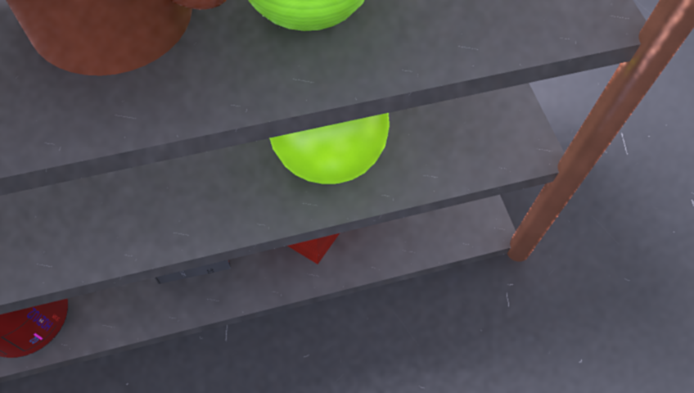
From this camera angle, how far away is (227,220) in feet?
1.410

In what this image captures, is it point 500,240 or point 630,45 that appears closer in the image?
point 630,45

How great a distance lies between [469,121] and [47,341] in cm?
37.6

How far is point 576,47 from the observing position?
1.096ft

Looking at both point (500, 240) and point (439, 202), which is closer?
point (439, 202)

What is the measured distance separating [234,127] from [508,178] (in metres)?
0.224

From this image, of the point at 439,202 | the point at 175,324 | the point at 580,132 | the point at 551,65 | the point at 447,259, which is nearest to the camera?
the point at 551,65

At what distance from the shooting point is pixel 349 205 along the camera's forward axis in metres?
0.438

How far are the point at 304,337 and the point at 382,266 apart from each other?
3.60 inches

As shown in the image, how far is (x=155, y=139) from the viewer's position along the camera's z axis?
0.985ft

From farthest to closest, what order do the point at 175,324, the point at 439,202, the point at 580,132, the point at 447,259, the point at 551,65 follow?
the point at 447,259 → the point at 175,324 → the point at 439,202 → the point at 580,132 → the point at 551,65

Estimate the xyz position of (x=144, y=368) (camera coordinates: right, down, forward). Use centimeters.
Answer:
(-16.7, 14.2, 52.8)

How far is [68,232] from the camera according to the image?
42.2 cm

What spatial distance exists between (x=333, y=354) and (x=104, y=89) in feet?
1.019

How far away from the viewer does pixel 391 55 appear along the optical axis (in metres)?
0.328

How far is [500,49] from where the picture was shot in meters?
0.332

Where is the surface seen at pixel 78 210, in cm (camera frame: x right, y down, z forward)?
(-18.1, 1.0, 43.0)

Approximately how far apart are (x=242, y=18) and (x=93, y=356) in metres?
0.331

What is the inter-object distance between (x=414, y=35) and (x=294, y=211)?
155 millimetres

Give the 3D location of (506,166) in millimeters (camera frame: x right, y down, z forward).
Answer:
(113, -21, 456)

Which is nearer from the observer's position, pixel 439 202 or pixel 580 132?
pixel 580 132

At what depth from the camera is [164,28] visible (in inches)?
12.33

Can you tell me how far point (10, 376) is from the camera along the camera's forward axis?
1.679 ft
